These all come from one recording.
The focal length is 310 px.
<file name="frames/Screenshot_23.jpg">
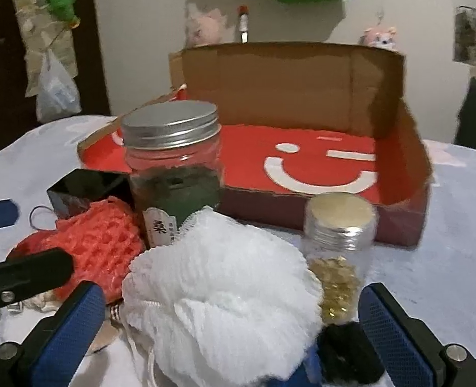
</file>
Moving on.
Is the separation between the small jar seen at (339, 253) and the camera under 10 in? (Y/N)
Y

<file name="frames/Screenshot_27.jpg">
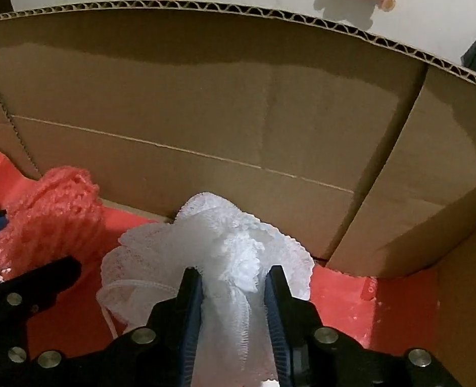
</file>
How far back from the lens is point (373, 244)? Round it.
6 in

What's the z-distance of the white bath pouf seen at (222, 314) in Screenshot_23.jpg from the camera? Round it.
5 in

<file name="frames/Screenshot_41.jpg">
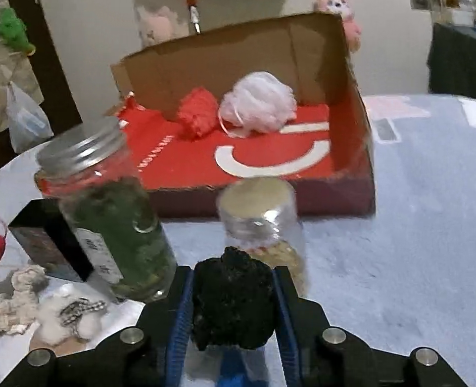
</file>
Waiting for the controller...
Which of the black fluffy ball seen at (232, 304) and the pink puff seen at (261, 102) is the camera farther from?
the pink puff

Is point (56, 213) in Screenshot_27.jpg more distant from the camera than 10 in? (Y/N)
N

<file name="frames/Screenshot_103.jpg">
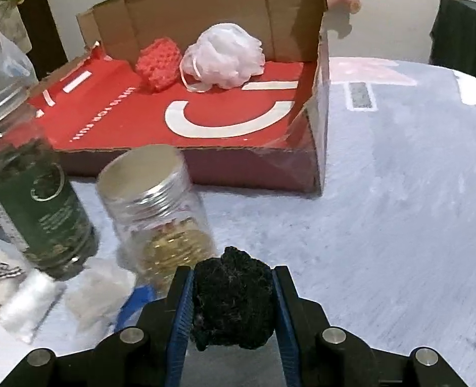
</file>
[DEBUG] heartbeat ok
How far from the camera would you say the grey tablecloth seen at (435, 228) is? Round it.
7 in

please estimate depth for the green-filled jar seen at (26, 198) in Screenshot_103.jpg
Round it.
6 in

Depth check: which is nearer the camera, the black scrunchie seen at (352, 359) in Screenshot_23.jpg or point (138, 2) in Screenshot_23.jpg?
the black scrunchie seen at (352, 359) in Screenshot_23.jpg

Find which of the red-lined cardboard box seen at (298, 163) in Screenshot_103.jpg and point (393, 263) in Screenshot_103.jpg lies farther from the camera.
the red-lined cardboard box seen at (298, 163) in Screenshot_103.jpg

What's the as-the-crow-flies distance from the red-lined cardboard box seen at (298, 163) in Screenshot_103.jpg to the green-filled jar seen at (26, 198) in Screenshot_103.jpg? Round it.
6 in

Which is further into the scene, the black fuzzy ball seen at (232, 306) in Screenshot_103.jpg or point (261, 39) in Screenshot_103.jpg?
point (261, 39) in Screenshot_103.jpg

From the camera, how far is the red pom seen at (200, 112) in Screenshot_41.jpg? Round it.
16 in

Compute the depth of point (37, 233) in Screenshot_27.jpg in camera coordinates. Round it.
5 in

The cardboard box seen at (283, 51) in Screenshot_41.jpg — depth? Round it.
16 in

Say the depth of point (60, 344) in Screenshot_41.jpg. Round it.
7 in

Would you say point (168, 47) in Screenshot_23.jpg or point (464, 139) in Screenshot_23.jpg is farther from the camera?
point (168, 47) in Screenshot_23.jpg

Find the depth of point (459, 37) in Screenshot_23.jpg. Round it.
36 in

